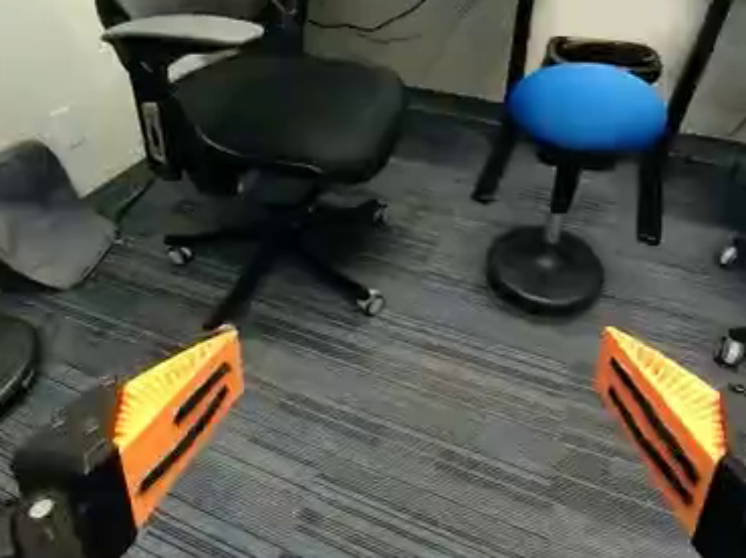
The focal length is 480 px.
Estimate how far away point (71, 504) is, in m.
0.104
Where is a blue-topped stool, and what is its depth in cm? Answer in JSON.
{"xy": [587, 113], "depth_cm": 91.7}
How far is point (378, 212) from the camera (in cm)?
153.6
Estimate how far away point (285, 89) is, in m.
1.065
